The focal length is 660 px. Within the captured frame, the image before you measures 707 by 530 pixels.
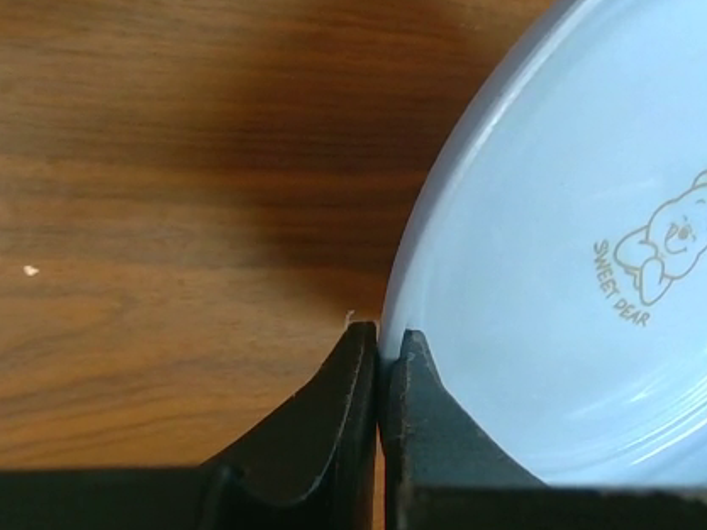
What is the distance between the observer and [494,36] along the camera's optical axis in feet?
0.86

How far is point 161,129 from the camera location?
23.3 cm

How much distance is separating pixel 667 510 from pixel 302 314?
0.798 ft

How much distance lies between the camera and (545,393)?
0.615 ft

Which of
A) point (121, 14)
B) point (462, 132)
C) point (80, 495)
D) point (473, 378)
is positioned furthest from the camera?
point (121, 14)

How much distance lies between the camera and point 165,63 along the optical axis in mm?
226

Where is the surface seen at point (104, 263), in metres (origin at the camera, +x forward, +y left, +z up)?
(0.240, 0.086, 0.001)

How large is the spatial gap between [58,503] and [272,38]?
0.22m

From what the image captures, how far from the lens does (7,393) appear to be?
0.24 m

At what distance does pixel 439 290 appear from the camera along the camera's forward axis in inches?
5.75

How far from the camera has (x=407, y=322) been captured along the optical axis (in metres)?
0.13

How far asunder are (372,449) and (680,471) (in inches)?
6.88

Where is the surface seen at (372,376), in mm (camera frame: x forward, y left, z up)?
(114, -3, -19)

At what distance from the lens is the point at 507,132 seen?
0.13m

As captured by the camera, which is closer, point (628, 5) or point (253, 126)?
point (628, 5)

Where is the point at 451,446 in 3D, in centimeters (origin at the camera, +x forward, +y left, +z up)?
(8.2, -1.2, -2.2)

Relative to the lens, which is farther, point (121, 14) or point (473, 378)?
point (121, 14)

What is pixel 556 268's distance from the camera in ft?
0.54

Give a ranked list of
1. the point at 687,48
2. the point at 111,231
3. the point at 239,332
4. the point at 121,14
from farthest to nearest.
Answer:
the point at 239,332
the point at 111,231
the point at 121,14
the point at 687,48

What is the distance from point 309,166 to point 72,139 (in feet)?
0.27

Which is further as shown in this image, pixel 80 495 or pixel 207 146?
pixel 207 146

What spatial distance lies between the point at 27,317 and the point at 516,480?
208 mm

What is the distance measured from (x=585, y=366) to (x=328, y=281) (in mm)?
115
